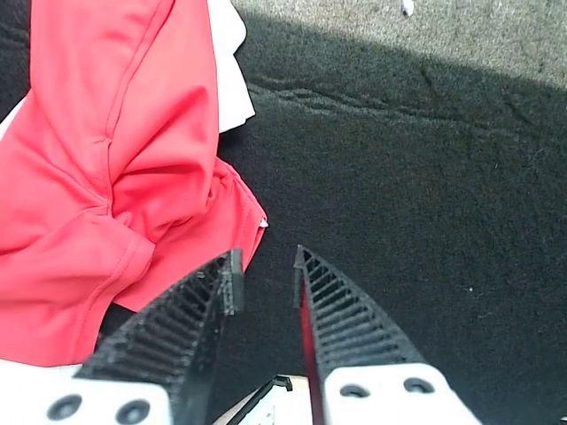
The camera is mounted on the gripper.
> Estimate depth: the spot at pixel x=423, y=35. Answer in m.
0.269 metres
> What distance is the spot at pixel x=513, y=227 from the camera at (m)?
0.276 metres
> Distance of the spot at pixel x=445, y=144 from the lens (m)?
0.272 metres
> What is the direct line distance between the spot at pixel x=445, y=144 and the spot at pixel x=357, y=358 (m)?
0.222 metres
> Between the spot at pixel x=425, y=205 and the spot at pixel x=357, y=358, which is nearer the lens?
the spot at pixel x=357, y=358
